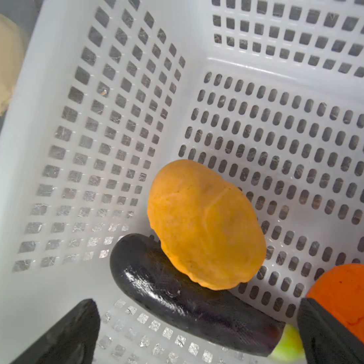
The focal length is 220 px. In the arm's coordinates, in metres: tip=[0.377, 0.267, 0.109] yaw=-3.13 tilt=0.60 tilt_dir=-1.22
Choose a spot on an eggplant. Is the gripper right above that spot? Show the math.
Eggplant: pixel (181, 297)
Where the gripper would land: (210, 284)
Error right in the picture ≈ -0.022 m
Error up in the picture ≈ -0.013 m
Picture right, in the arm's axes = (cos(yaw), sin(yaw)) = (cos(-3.13), sin(-3.13)) = (-1.000, -0.012)
Picture up, in the arm's axes = (-sin(yaw), cos(yaw)) = (0.012, -1.000)
Move = error right · picture right + error up · picture up = -0.022 · (-1.000, -0.012) + (-0.013) · (0.012, -1.000) = (0.022, 0.013) m
Goal = tip + move = (0.377, 0.267) + (0.022, 0.013) = (0.399, 0.280) m
Length of the move = √(0.022² + 0.013²) = 0.026 m
Lined up (within 0.02 m)? 0.026 ≥ 0.02, so no
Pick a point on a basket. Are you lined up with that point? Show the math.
Basket: pixel (332, 137)
Where the gripper would land: (210, 284)
Error right in the picture ≈ 0.088 m
Error up in the picture ≈ 0.094 m
Picture right, in the arm's axes = (cos(yaw), sin(yaw)) = (cos(-3.13), sin(-3.13)) = (-1.000, -0.012)
Picture up, in the arm's axes = (-sin(yaw), cos(yaw)) = (0.012, -1.000)
Move = error right · picture right + error up · picture up = 0.088 · (-1.000, -0.012) + 0.094 · (0.012, -1.000) = (-0.087, -0.095) m
Goal = tip + move = (0.377, 0.267) + (-0.087, -0.095) = (0.290, 0.172) m
Length of the move = √((-0.087)² + (-0.095)²) = 0.129 m
Lined up (within 0.02 m)? 0.129 ≥ 0.02, so no
